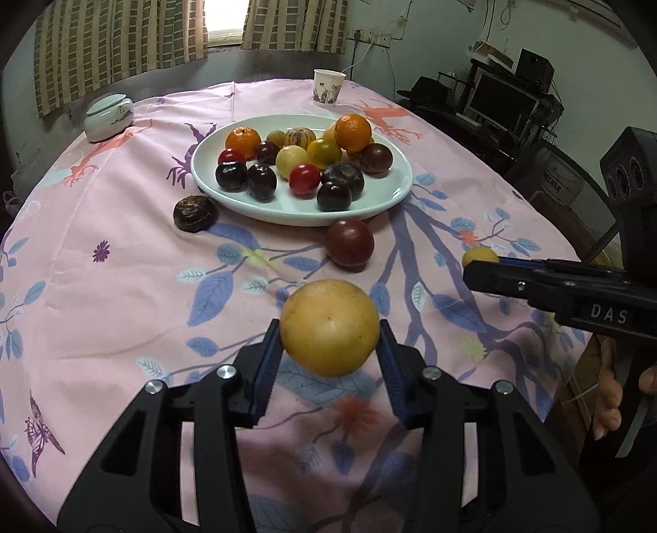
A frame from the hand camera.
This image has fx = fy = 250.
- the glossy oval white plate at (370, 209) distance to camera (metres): 0.202
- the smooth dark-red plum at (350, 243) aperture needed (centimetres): 3.7
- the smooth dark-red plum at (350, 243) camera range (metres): 0.182
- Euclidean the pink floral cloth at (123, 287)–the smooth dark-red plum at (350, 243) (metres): 0.190
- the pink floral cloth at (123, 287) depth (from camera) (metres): 0.158
